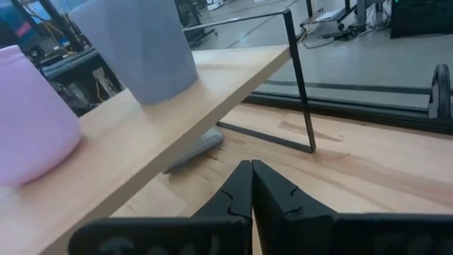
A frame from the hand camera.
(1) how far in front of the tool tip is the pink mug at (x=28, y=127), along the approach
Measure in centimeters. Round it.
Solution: 7 cm.
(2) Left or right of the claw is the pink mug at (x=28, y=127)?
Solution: Left.
